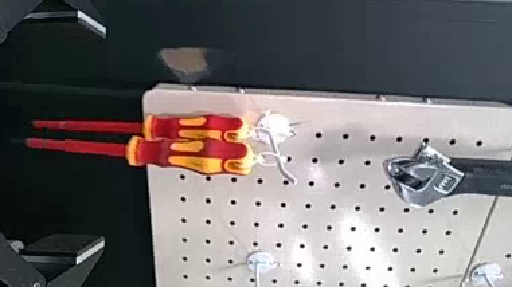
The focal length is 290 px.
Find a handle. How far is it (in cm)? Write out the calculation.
Location: (211, 126)
Opposite edges: (144, 126), (247, 128)
Size in pixels = sqrt((247 - 144)**2 + (128 - 126)**2) = 103 px
True size ~ 10.0 cm
Distance from the camera = focal length * true size / size in pixels = 290 * 10.0 / 103 = 28.2 cm
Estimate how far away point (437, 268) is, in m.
0.368
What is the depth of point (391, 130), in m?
0.306
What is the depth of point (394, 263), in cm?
36.5
